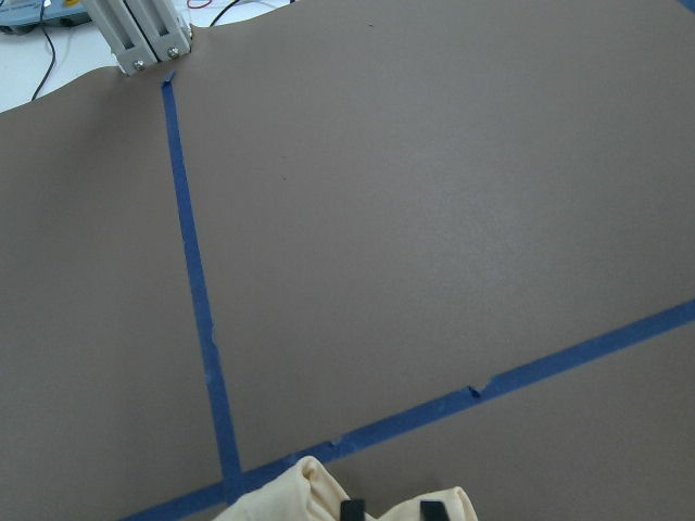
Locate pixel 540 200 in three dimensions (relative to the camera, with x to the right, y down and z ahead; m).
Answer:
(0.115, -0.035, 0.302)

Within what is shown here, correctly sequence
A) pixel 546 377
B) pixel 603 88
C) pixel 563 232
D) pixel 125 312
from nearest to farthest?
pixel 546 377, pixel 563 232, pixel 125 312, pixel 603 88

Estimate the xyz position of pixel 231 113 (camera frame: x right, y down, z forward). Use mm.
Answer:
(-94, -117, 405)

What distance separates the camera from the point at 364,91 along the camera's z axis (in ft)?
1.273

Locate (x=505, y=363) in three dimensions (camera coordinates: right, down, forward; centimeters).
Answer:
(7.9, 5.2, 25.2)

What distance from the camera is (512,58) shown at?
37.5 centimetres

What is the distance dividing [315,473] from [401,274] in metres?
0.119

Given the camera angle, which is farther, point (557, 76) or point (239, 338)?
point (557, 76)

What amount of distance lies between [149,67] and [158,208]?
172 millimetres

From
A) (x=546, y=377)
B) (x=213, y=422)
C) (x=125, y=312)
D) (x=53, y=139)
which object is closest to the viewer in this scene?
(x=546, y=377)

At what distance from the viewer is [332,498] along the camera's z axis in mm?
227

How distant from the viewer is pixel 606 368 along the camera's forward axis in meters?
0.241

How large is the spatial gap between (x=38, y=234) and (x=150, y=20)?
0.663 feet

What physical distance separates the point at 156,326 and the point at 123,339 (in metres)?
0.022

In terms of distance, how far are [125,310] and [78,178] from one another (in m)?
0.146

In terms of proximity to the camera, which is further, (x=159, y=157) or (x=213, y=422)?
(x=159, y=157)

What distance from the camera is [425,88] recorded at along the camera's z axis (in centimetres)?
37.6

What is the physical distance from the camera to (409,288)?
0.941 feet

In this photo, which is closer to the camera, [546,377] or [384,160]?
[546,377]

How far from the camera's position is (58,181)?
1.315 ft

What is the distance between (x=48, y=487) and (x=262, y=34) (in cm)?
38.8

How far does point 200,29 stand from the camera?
478 millimetres

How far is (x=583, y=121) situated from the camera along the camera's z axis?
0.328 meters
